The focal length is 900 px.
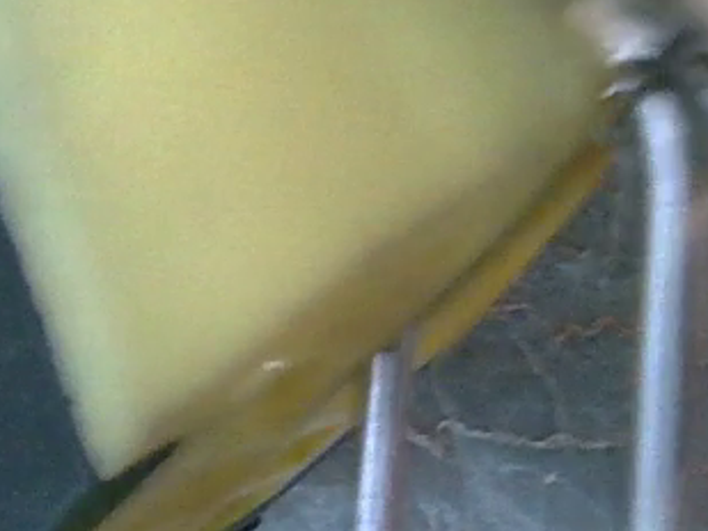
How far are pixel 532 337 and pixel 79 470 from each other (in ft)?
0.272

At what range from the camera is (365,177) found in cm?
5.2

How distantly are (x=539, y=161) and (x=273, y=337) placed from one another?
2.1 centimetres

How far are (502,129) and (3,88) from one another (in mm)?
30

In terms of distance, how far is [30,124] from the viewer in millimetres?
51

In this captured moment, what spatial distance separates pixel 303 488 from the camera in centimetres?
14.7

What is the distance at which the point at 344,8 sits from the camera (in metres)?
0.055

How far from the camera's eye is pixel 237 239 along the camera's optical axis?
0.050m

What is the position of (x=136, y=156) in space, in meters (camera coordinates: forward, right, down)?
(0.050, -0.012, -0.006)

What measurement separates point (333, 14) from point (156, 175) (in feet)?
0.047

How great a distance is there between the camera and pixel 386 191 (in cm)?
5.2

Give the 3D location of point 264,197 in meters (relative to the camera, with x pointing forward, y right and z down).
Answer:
(0.050, -0.005, -0.004)

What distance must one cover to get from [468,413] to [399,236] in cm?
8.0

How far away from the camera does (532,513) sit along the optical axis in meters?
0.120

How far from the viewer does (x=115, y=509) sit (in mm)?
54

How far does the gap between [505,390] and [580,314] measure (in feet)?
0.049

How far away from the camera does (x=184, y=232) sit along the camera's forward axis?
50 millimetres

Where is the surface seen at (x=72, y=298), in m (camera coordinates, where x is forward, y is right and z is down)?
(0.050, -0.016, 0.002)
